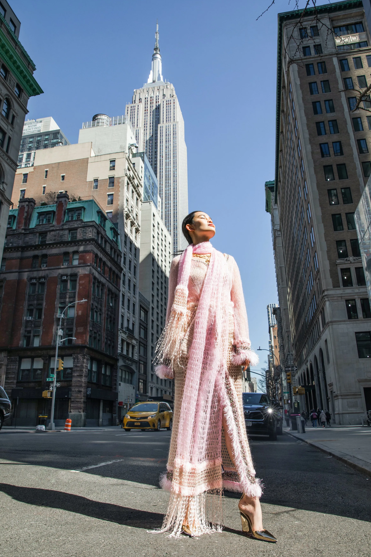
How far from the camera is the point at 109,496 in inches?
145

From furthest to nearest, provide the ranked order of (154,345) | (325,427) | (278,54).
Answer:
(154,345) > (278,54) > (325,427)

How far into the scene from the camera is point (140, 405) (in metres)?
20.8

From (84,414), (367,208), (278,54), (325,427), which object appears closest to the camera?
(367,208)

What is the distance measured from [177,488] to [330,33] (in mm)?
6366

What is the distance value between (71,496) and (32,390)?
3905cm

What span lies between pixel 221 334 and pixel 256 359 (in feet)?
1.08

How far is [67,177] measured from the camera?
5927cm

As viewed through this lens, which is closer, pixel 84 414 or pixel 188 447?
pixel 188 447

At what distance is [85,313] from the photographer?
4084cm

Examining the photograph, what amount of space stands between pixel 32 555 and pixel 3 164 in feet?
118

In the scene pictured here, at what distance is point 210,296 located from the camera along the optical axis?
10.3ft

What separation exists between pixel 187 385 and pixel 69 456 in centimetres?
524

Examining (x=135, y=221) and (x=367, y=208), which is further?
(x=135, y=221)

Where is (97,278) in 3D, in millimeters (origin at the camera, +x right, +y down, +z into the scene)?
(-10020, 22, 44026)

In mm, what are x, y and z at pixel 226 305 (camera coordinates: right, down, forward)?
(339, 220, 3221)

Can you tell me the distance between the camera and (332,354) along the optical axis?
37101mm

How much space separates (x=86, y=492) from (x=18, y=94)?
40715 millimetres

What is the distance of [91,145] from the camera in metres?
60.9

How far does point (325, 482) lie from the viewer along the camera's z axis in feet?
16.9

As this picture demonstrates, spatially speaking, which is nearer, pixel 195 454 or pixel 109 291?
pixel 195 454

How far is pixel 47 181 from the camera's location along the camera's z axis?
194ft

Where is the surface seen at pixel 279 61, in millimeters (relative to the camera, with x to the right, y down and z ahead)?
(13748, -31565, 56597)
